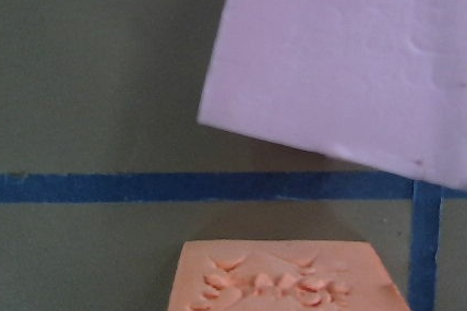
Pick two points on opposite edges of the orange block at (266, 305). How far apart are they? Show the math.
True size ~ 5.8 cm
Edge pixels: (169, 305), (407, 305)
Size in the image = 407 - 169 = 238 px
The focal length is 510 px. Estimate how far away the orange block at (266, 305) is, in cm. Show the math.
Distance from the camera = focal length * true size / size in the image = 510 * 5.8 / 238 = 12.4 cm
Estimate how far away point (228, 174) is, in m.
0.165
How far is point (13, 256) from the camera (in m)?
0.168
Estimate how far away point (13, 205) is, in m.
0.165
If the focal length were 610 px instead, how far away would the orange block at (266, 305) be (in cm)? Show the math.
Distance from the camera = focal length * true size / size in the image = 610 * 5.8 / 238 = 14.9 cm
